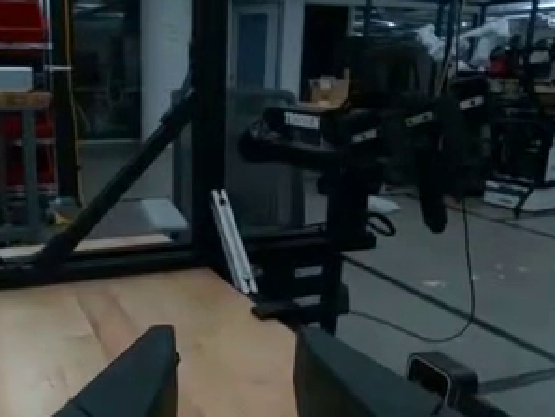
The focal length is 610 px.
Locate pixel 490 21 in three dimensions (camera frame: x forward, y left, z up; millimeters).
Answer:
(4871, -1560, 1384)

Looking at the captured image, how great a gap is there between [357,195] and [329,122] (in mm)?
122

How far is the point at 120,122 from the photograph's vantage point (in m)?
4.991

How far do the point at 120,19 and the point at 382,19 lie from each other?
2121 millimetres

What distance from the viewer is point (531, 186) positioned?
15.132 ft

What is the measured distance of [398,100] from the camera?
80.7 cm

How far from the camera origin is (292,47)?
5181 millimetres

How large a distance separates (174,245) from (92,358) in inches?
11.91

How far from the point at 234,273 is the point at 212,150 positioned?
0.160 metres

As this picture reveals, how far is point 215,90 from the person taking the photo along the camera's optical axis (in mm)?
759

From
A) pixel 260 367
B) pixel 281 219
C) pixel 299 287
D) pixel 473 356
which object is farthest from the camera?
pixel 473 356

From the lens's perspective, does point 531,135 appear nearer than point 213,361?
No

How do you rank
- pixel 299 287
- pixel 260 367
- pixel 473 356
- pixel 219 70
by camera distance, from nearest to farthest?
pixel 260 367, pixel 219 70, pixel 299 287, pixel 473 356

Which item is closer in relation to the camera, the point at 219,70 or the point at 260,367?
the point at 260,367

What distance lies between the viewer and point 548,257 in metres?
3.696

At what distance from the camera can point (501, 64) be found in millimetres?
4722

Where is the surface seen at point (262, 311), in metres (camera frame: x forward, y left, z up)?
(0.665, 0.018, -0.114)

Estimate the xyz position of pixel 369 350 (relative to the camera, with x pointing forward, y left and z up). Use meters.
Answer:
(2.359, -0.343, -0.548)

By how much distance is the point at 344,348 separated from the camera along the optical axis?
3.87 inches

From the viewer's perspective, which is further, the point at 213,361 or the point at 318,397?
the point at 213,361

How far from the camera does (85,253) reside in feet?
2.528

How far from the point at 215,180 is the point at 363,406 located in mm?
715

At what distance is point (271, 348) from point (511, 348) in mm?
2119
